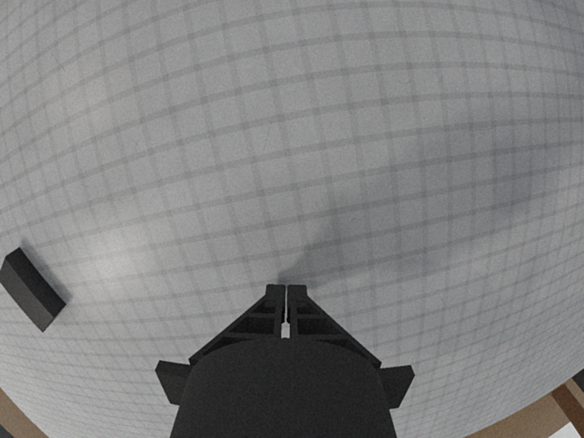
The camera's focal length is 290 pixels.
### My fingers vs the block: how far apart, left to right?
17.6cm left to line up with the block.

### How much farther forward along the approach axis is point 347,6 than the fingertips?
0.9cm more.

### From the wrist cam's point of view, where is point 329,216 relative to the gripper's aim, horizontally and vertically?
Translate 2.1cm right and 4.0cm up.

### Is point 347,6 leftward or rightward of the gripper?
Pretty sure it's right.

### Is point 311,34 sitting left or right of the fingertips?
Going by the photo, right.

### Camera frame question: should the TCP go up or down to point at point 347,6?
Up.

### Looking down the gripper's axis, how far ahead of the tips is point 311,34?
Around 0.8cm to go.

